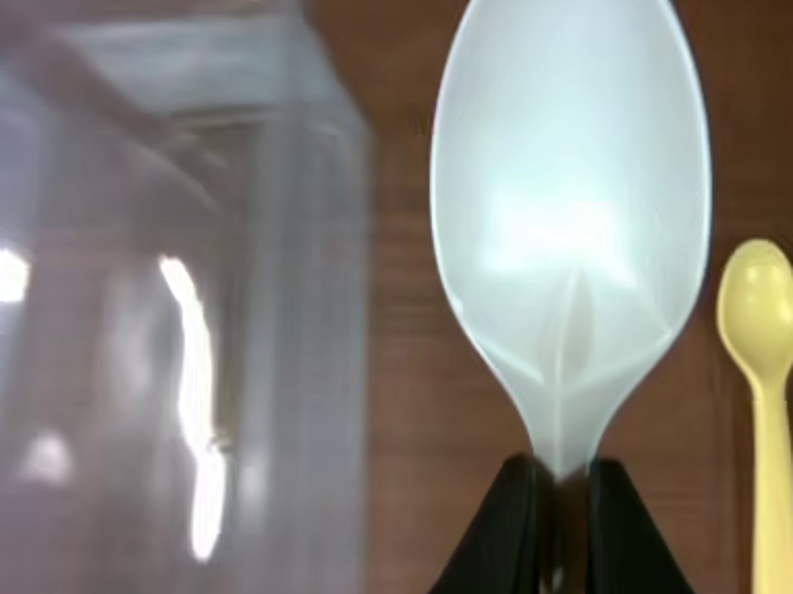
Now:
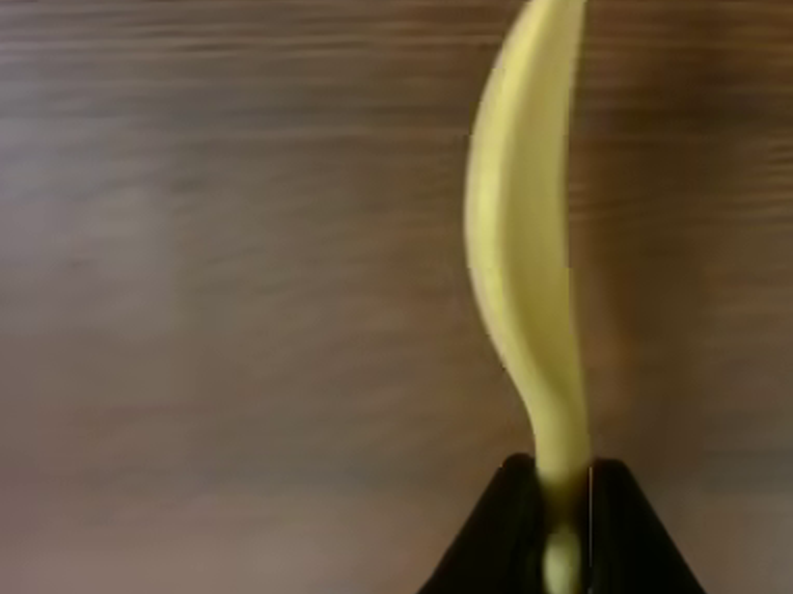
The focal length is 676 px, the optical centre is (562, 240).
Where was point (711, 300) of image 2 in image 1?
[745, 380]
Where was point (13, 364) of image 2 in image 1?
[442, 401]
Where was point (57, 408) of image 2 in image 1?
[458, 422]
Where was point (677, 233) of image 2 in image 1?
[730, 351]
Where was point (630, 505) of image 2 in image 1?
on the gripper
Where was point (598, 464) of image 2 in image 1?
on the gripper
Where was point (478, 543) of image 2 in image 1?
on the gripper
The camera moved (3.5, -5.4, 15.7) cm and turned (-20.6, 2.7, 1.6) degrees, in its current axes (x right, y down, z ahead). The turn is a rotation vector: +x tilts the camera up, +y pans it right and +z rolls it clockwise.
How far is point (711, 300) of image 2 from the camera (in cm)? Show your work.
Match in image 1: (745, 380)
Lens distortion: small
Corrected for the turn = (745, 380) rotated by (20.6, -2.7, -1.6) degrees = (710, 129)
Disparity in y = 129 − 300 = -171 px
Pixels from centre = 129 − 240 = -111 px
Depth = (focal length × move down − pixels from centre × move ahead) ÷ disparity = (676 × (-5.4) − (-111) × 15.7) ÷ (-171) = (-3650.4 − (-1742.7)) ÷ (-171) = -1907.7 ÷ (-171) = 11.2 cm
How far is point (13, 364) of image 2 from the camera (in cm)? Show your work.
Match in image 1: (442, 401)
Lens distortion: too large to triangulate
Depth by eye ≈ 11.6 cm
